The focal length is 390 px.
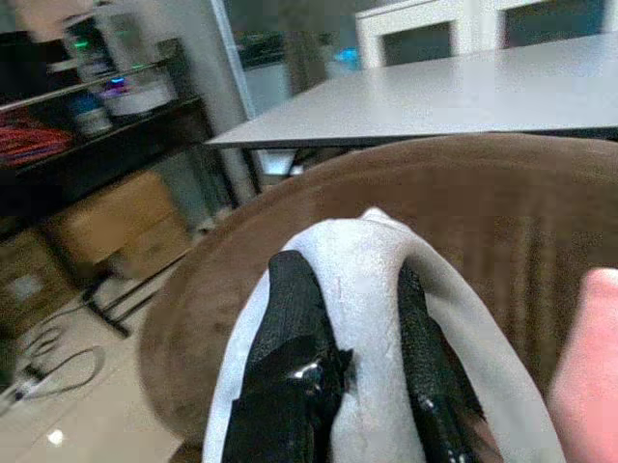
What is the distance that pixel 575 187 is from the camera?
442mm

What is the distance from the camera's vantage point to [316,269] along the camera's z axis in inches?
2.85

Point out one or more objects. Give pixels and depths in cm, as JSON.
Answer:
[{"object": "white pillow", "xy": [361, 288], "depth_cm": 6.6}]

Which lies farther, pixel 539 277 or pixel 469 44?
pixel 469 44

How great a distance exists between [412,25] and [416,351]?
130.6 centimetres

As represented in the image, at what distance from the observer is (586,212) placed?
42.9 centimetres

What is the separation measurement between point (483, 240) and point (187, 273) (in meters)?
0.425

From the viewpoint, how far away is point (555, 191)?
1.487ft

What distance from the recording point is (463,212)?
507mm

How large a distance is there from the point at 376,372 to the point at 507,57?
1.142 meters

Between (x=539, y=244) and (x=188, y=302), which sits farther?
(x=188, y=302)

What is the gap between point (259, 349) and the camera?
0.063m

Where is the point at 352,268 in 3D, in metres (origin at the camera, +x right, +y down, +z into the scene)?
(0.008, 0.007, 0.069)

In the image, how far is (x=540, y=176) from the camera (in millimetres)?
469

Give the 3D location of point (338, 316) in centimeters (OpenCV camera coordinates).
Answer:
(0.5, 1.4, 6.4)

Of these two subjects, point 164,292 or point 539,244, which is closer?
point 539,244

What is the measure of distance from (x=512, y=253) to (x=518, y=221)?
0.039 metres

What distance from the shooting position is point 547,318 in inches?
17.76
